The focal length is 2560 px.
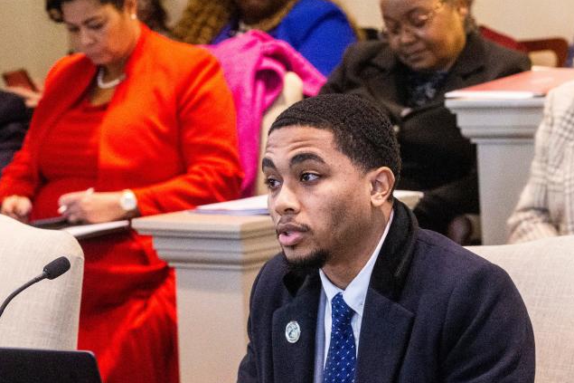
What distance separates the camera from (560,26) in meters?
11.6

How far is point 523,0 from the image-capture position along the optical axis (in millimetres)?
11733

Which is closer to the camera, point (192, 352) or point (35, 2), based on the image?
point (192, 352)

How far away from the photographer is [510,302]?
3.40m

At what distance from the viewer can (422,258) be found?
3.54m

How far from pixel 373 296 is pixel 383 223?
16 cm

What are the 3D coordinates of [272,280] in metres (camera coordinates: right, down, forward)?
(-0.02, 0.13, 3.78)

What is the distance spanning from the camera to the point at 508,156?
6712mm

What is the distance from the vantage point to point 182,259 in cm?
591

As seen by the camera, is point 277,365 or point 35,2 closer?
point 277,365

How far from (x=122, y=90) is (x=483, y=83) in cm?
102

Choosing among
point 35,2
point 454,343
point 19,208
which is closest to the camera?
point 454,343

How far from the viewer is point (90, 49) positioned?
7.05 metres

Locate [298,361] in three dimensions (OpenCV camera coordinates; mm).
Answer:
(17, 239, 3605)

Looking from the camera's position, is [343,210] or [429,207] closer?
[343,210]

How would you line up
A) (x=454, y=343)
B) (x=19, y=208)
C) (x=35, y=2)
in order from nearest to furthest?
(x=454, y=343), (x=19, y=208), (x=35, y=2)

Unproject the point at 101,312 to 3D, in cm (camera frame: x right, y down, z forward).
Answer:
(-49, 32, 676)

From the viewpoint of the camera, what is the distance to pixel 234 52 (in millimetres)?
7703

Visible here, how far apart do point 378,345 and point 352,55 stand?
14.0ft

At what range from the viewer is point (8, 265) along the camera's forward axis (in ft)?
14.2

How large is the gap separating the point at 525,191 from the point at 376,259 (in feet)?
8.81

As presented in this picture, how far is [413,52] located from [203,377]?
5.69ft

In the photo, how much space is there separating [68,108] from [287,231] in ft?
12.7
